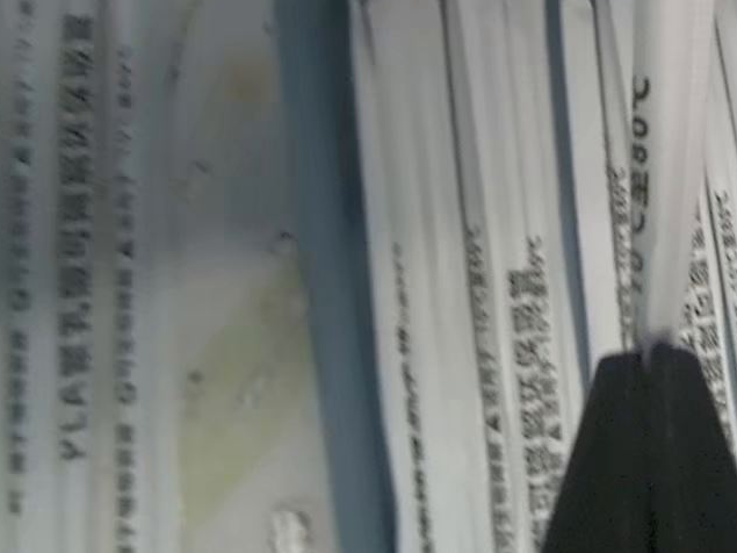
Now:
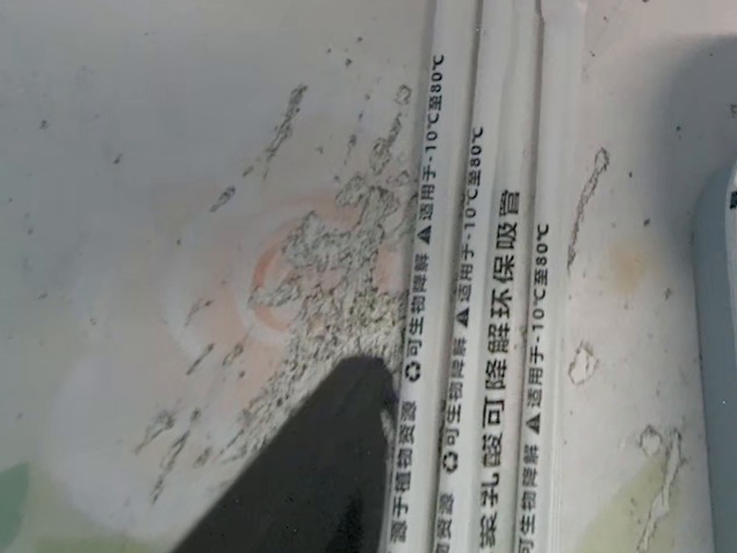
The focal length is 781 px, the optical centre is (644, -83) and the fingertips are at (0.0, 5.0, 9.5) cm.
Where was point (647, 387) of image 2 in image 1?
[277, 193]
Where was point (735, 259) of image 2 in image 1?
[361, 50]
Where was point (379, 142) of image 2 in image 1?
out of view
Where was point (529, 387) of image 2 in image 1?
[120, 213]
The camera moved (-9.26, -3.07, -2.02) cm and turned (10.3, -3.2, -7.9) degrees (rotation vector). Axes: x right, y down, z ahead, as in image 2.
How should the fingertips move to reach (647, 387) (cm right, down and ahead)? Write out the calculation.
Same point in image 1: (277, 193)
Lens distortion: small
With the camera's turn undone = (277, 193) rotated by (-10.3, 3.2, 7.9) degrees = (257, 298)
Shift in x = 257 - 647 = -390 px
Pixels from centre = 257 - 644 = -387 px
Depth = (focal length × move right - pixels from centre × move ahead) / shift = (781 × (-9.26) - (-387) × (-2.02)) / (-390) = (-7232.06 - 781.74) / (-390) = -8013.8 / (-390) = 20.5 cm
Right of the camera ≈ 0.1 cm
Down from the camera ≈ 11.5 cm
Offset = (right, down, depth) - fingertips = (0.1, 11.5, 20.5) - (0.0, 5.0, 9.5) = (0.1, 6.5, 11.0) cm
Between the fingers? no
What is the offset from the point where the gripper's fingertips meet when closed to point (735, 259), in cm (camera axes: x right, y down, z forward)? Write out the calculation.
Same point in image 1: (361, 50)
Lens distortion: small
With the camera's turn undone = (361, 50) rotated by (-10.3, 3.2, 7.9) degrees = (373, 157)
Shift in x = 373 - 735 = -362 px
Pixels from centre = 373 - 644 = -271 px
Depth = (focal length × move right - pixels from centre × move ahead) / shift = (781 × (-9.26) - (-271) × (-2.02)) / (-362) = (-7232.06 - 547.42) / (-362) = -7779.48 / (-362) = 21.5 cm
Right of the camera ≈ 2.5 cm
Down from the camera ≈ 8.8 cm
Offset = (right, down, depth) - fingertips = (2.5, 8.8, 21.5) - (0.0, 5.0, 9.5) = (2.5, 3.8, 12.0) cm
Between the fingers? no
